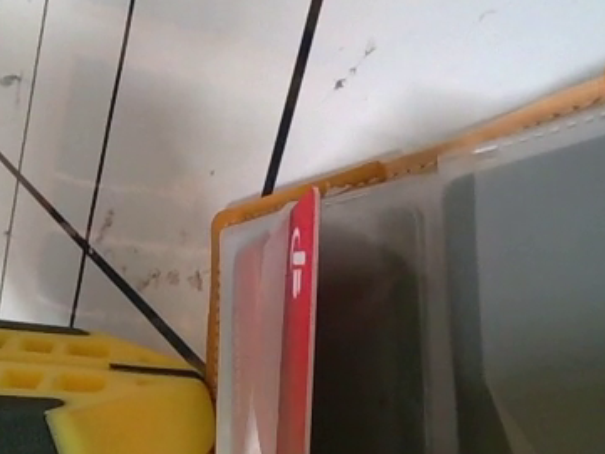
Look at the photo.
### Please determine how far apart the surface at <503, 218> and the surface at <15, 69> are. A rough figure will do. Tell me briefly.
Measured in 3D, the distance from the surface at <503, 218> to the surface at <15, 69> is 30 cm.

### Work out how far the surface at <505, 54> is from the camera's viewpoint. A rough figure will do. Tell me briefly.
In this image, the depth of the surface at <505, 54> is roughly 10 cm.

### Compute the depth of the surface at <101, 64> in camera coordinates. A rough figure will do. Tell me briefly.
Along the camera's viewing axis, the surface at <101, 64> is 23 cm out.

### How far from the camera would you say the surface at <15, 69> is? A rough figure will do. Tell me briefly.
The surface at <15, 69> has a depth from the camera of 33 cm.

